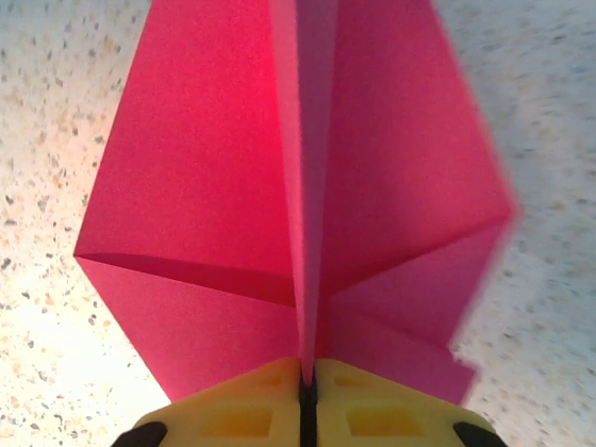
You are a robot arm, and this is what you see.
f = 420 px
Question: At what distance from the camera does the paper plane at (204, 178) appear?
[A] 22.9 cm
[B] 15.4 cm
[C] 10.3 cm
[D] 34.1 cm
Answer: C

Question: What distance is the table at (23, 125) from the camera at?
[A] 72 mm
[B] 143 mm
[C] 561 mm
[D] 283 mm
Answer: B

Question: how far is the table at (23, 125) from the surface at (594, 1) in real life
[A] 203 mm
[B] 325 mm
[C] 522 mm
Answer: A

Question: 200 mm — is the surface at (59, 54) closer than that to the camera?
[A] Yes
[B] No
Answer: A

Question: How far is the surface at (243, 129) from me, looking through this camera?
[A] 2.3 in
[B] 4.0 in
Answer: B

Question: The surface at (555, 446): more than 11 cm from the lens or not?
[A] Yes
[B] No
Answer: A

